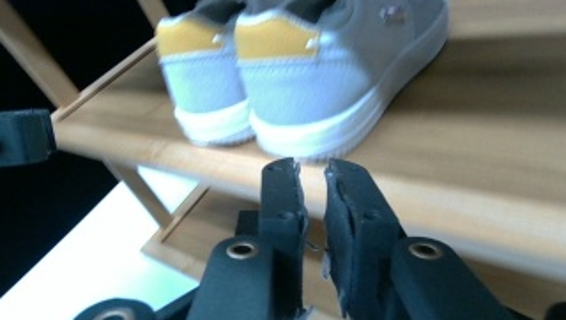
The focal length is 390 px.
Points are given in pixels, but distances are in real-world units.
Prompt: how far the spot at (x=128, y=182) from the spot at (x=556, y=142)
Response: 37.5 cm

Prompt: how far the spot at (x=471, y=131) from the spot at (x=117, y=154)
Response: 20.9 cm

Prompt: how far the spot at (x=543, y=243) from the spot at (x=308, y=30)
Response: 11.1 cm

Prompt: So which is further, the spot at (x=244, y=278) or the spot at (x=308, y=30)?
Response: The spot at (x=308, y=30)

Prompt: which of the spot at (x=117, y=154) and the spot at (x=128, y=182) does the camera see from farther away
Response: The spot at (x=128, y=182)

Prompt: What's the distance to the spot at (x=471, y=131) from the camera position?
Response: 16.4 cm

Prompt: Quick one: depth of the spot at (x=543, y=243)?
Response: 11.6 cm

